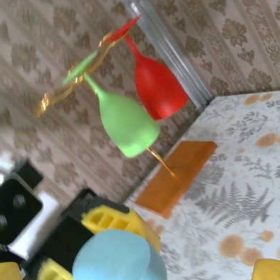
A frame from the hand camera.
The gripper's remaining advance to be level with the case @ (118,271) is 0.036 meters.
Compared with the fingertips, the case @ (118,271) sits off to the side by 0.009 meters left.
